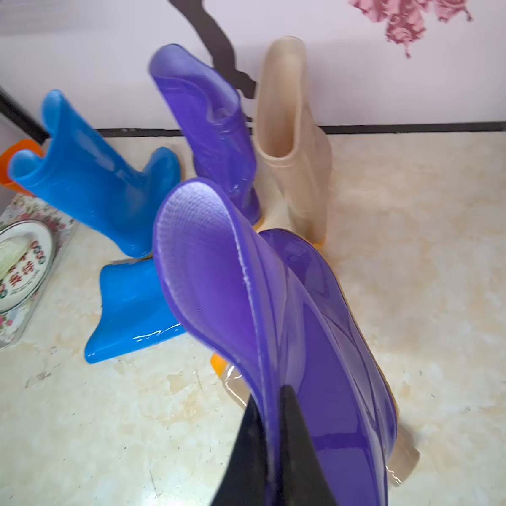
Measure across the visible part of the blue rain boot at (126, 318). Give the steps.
Actual size ≈ 16.9 cm
Opposite edges: (108, 265), (137, 350)
Apparent size = sqrt((137 - 108)^2 + (350 - 265)^2) = 90 px
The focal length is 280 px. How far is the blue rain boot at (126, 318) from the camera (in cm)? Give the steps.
Distance from the camera = focal length * actual size / apparent size = 280 * 16.9 / 90 = 52.6 cm
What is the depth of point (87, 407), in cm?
47.7
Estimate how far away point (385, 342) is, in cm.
43.6
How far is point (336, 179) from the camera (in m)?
0.560
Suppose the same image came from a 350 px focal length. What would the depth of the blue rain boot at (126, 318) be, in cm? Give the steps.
Distance from the camera = focal length * actual size / apparent size = 350 * 16.9 / 90 = 65.7 cm
